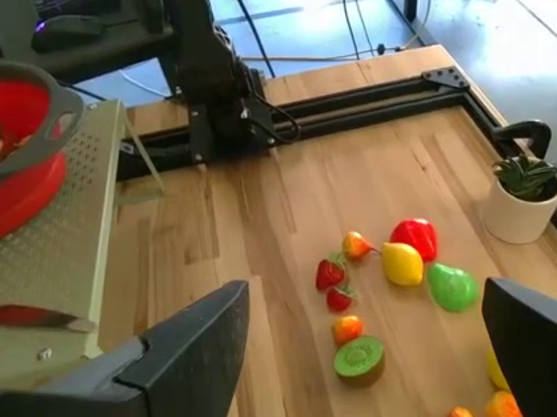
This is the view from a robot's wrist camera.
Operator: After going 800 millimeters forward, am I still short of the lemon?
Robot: No.
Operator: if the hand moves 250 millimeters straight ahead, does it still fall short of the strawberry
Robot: Yes.
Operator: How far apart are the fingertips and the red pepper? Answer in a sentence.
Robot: The gap is 402 millimeters.
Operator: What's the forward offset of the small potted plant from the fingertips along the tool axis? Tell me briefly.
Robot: The small potted plant: 363 millimeters.
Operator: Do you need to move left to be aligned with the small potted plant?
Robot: No.
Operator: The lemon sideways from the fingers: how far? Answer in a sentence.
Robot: It's 62 millimeters right.
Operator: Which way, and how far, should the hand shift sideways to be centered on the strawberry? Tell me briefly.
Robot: About 15 millimeters left, I think.
